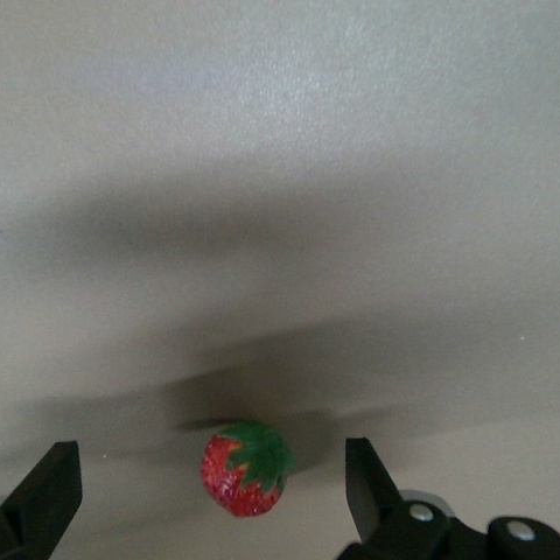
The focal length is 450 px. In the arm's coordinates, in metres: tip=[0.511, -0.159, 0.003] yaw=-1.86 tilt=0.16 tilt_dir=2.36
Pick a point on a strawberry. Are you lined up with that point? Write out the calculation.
Strawberry: pixel (246, 463)
Where the gripper would land: (213, 446)
Gap right in the picture: about 0.012 m
Gap up in the picture: about -0.002 m
Picture right, in the arm's axes = (cos(yaw), sin(yaw)) = (cos(-1.86), sin(-1.86)) = (-0.285, -0.958)
Picture up, in the arm's axes = (-sin(yaw), cos(yaw)) = (0.958, -0.285)
Move = gap right * picture right + gap up * picture up = 0.012 * (-0.285, -0.958) + (-0.002) * (0.958, -0.285) = (-0.005, -0.011) m
Target = tip + move = (0.511, -0.159) + (-0.005, -0.011) = (0.506, -0.170) m
Length of the move = sqrt((-0.005)^2 + (-0.011)^2) = 0.012 m
Lined up (within 0.02 m)? 0.012 < 0.02, so yes
